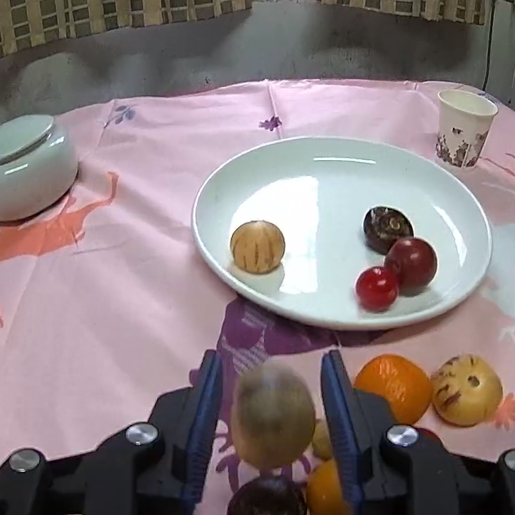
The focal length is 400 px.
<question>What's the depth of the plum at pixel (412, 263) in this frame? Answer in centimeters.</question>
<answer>Depth: 26.6 centimeters.</answer>
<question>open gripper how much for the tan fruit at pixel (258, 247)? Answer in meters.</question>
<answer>Something like 0.041 meters.</answer>
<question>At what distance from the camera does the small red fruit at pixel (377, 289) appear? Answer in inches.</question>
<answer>10.2 inches from the camera.</answer>
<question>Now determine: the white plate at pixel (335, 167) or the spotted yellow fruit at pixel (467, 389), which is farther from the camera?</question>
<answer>That's the white plate.</answer>
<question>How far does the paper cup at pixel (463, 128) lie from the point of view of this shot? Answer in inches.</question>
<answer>14.9 inches or so.</answer>
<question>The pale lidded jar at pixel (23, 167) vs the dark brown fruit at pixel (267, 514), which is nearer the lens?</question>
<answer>That would be the dark brown fruit.</answer>
